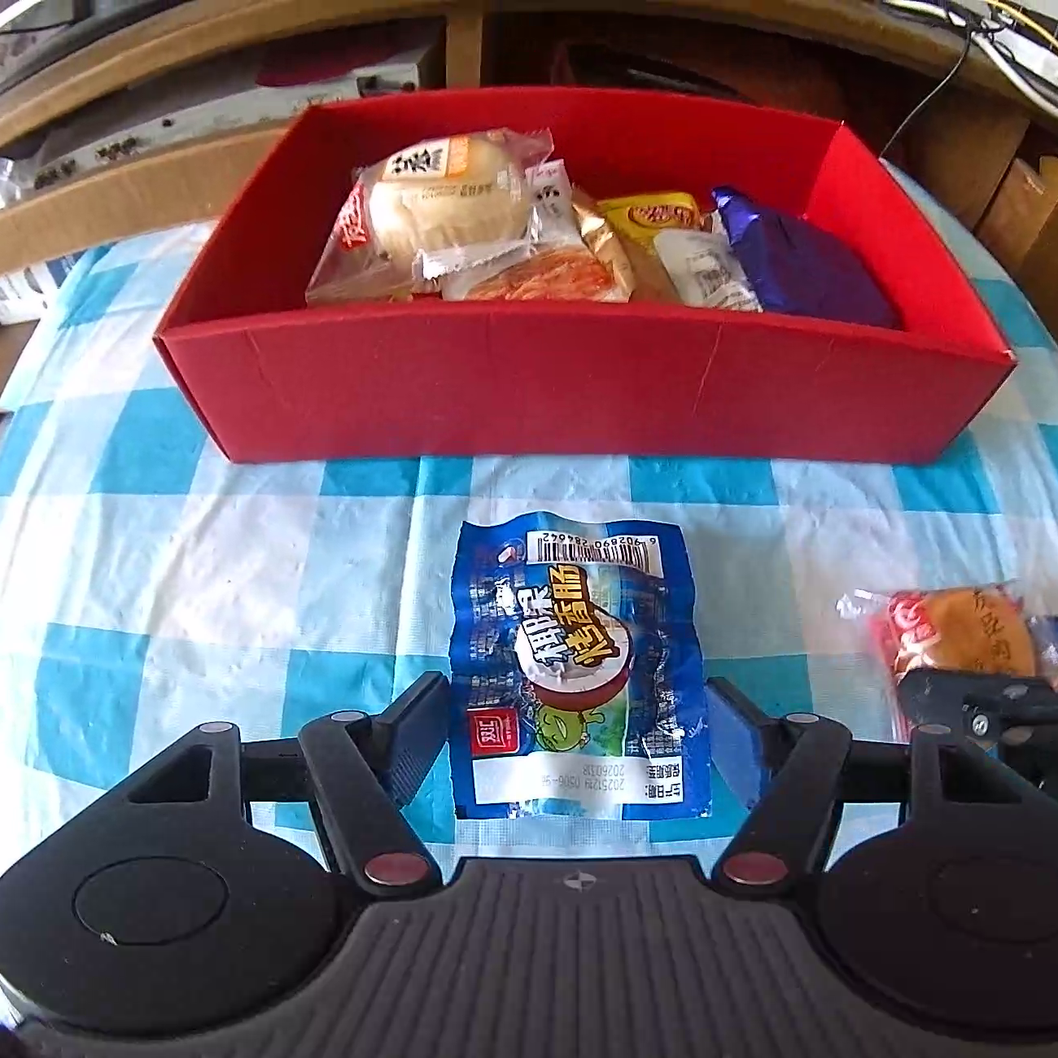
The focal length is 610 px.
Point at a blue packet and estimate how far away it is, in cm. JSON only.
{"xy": [579, 706], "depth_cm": 14.4}
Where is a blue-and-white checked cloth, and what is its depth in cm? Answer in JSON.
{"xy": [149, 589], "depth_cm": 17.7}
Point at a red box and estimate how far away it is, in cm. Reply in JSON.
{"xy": [280, 380], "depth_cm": 16.7}
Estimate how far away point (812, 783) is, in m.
0.078
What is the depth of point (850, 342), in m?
0.161
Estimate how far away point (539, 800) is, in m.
0.136
